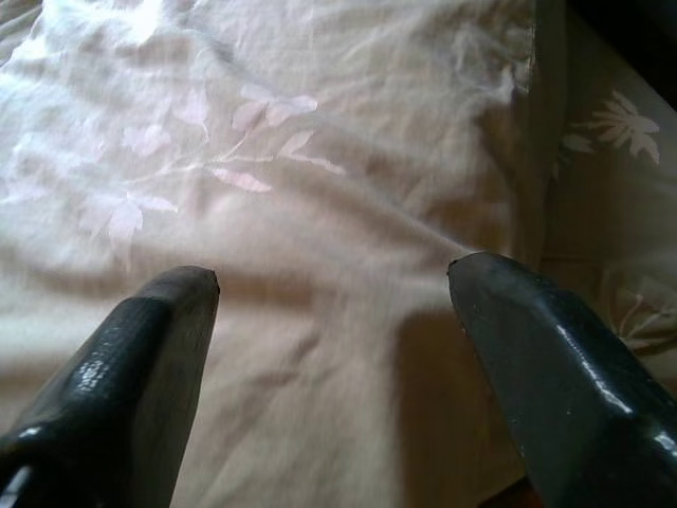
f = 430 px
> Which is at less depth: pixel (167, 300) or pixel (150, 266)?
Pixel (167, 300).
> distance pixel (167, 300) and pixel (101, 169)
4.8 inches.
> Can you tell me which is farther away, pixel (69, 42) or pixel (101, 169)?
Pixel (69, 42).
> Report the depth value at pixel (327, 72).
6.7 inches.
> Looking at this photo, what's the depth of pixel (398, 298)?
4.8 inches.
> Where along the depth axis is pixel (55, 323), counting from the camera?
5.6 inches.
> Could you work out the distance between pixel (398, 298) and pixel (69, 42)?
8.3 inches.
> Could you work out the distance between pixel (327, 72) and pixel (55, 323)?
5.3 inches.
